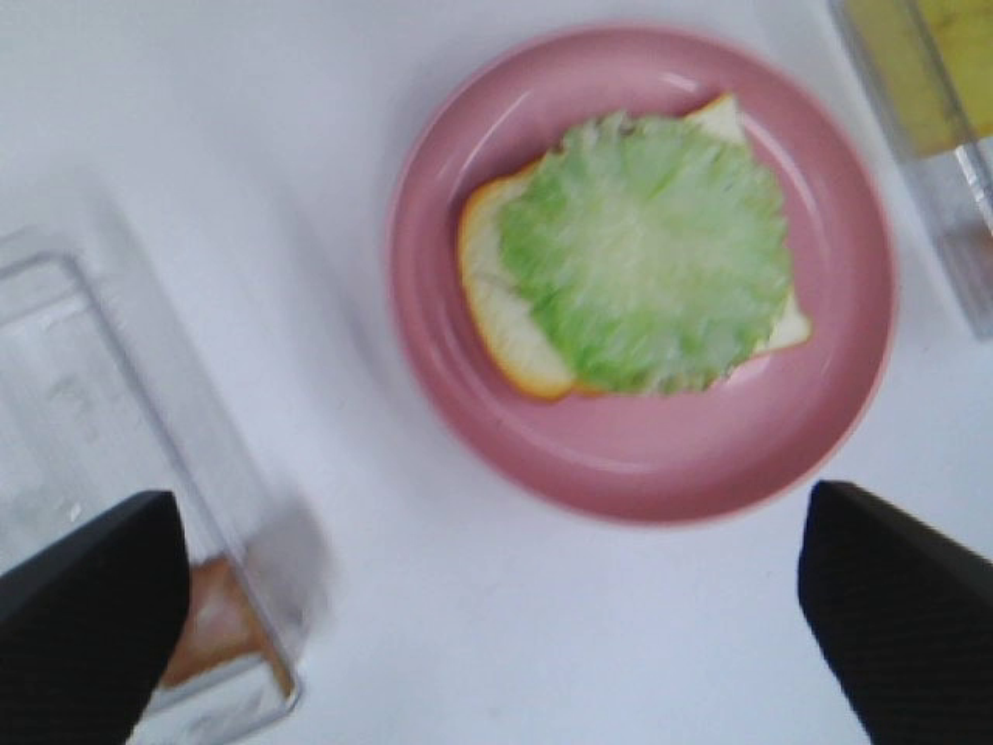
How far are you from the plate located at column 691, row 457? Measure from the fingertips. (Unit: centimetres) 22.2 cm
